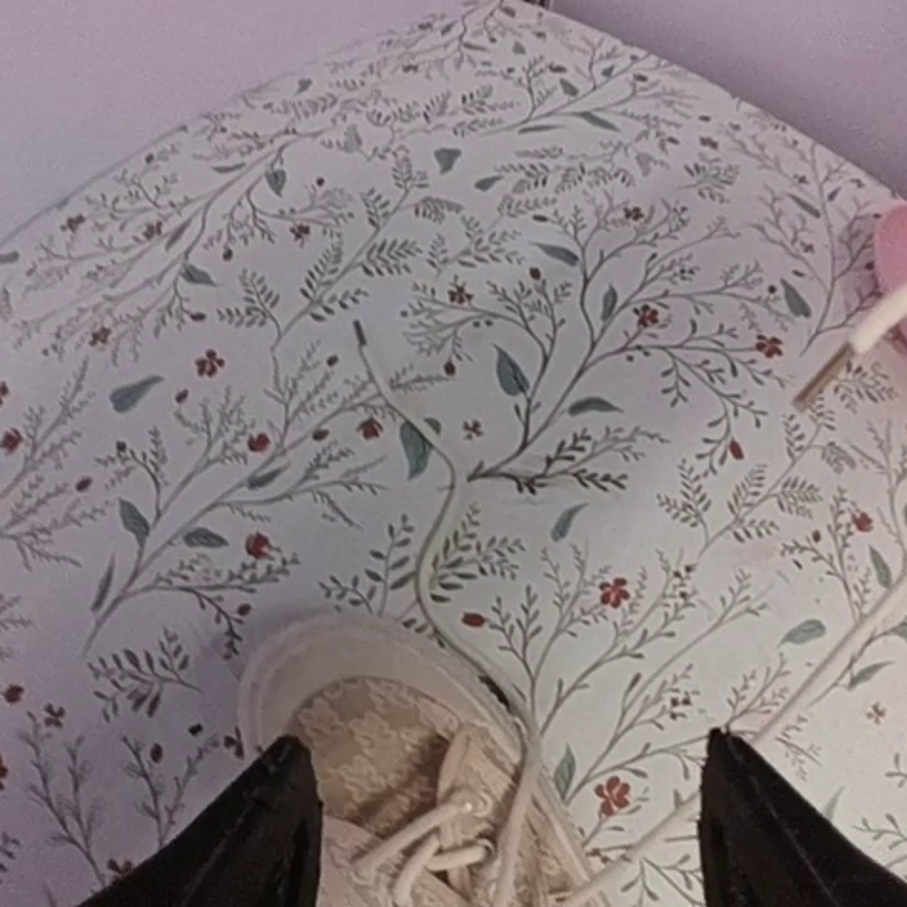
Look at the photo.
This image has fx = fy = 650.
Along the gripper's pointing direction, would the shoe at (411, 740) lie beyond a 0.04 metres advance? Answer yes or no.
Yes.
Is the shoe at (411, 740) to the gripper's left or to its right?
Confirmed: left.
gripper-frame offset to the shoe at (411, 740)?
Move the gripper 0.032 metres left, 0.089 metres down and 0.075 metres forward.
